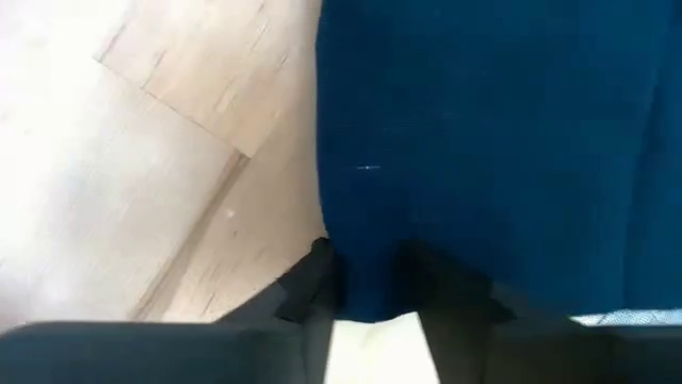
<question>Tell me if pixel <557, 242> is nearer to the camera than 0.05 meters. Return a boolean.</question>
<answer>false</answer>
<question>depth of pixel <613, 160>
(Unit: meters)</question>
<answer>It's 0.108 meters away.</answer>
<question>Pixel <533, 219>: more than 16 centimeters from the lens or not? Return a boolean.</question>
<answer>false</answer>
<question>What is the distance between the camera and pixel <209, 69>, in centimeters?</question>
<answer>About 8.6 centimeters.</answer>
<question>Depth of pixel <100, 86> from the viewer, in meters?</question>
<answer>Looks like 0.080 meters.</answer>
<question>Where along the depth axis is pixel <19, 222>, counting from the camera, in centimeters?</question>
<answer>It's 8.2 centimeters away.</answer>
